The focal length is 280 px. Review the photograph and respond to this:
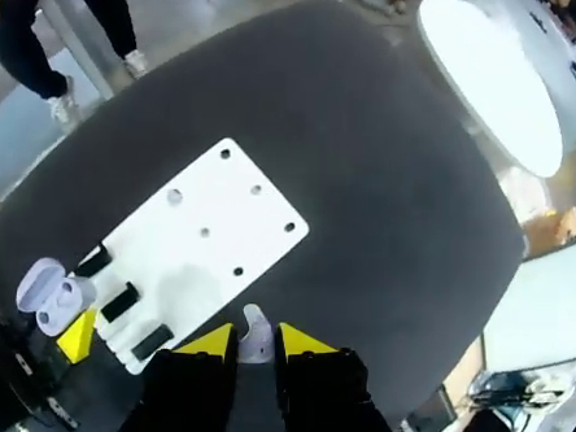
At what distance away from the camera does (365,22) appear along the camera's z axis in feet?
1.40

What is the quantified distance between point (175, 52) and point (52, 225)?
1215mm

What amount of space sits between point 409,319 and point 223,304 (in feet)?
0.82

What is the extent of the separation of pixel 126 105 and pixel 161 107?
59 mm

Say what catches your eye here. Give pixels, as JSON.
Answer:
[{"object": "small white earbud", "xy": [253, 335]}]

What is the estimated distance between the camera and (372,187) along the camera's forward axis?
1.184ft

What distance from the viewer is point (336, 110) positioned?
375 millimetres

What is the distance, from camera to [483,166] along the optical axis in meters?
0.40

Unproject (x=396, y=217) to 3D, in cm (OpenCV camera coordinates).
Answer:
(14.9, 0.1, 35.8)

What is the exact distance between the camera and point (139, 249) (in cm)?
29.6

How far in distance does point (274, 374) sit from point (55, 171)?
16.65 inches

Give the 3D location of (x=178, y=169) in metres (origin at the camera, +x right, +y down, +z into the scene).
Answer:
(-0.138, -0.061, 0.327)

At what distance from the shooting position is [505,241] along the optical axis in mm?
386

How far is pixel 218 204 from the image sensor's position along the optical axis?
321 mm

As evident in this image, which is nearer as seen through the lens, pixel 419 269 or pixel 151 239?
pixel 151 239

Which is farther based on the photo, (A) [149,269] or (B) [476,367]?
(B) [476,367]

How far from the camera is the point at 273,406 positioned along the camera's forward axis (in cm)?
28.9

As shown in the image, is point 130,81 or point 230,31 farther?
point 130,81
